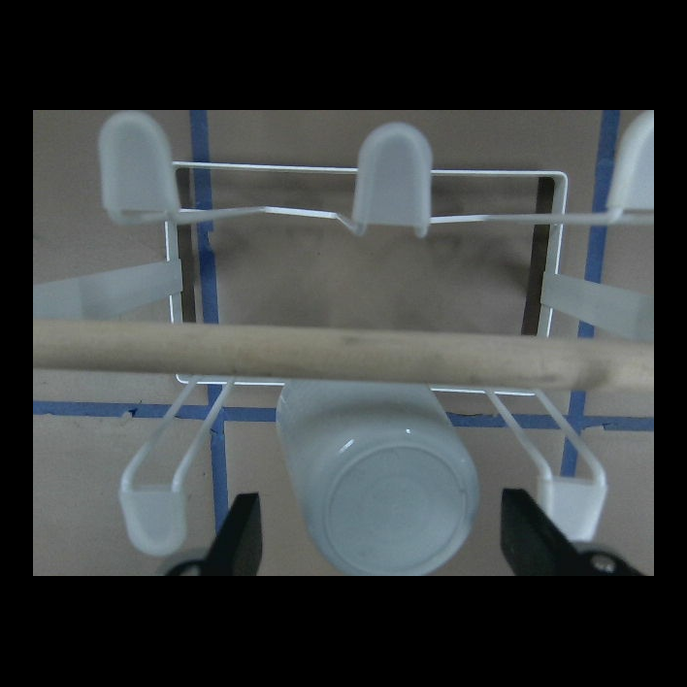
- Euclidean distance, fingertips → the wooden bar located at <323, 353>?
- about 0.076 m
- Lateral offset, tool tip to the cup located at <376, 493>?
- left: 0.002 m
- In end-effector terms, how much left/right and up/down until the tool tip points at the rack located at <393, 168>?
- right: 0.001 m; up: 0.107 m
